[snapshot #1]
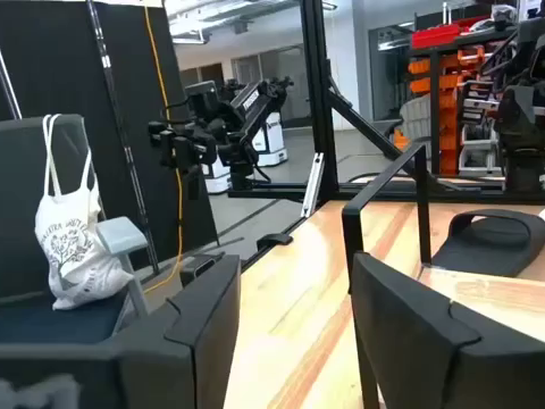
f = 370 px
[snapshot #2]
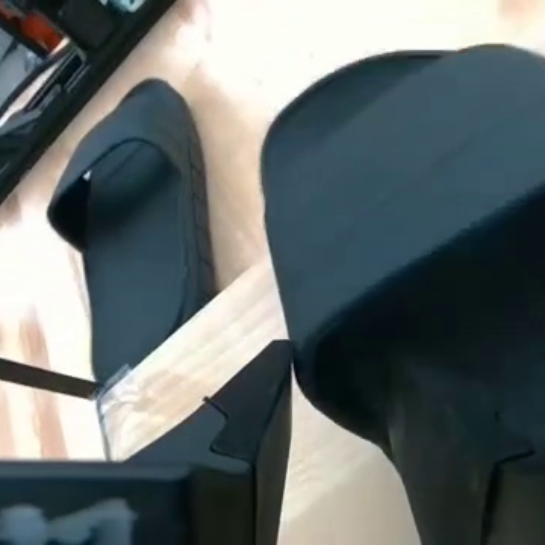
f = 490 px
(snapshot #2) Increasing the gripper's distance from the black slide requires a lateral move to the right.
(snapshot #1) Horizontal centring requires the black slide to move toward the left.
